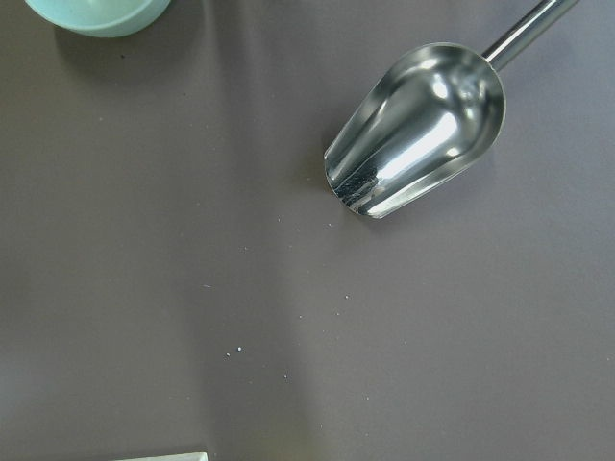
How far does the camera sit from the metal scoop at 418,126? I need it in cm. Roughly 34.5 centimetres.
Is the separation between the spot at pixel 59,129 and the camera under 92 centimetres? yes
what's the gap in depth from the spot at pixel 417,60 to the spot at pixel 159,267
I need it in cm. By about 5.1 centimetres.
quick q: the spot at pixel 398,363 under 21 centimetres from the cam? no
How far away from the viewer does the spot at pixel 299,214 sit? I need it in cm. It's 37.8 centimetres away.
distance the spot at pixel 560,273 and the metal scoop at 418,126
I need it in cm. Close to 16.7 centimetres.
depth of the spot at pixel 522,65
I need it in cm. 36.5 centimetres or so.
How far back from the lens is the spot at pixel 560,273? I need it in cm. Estimated at 36.1 centimetres.
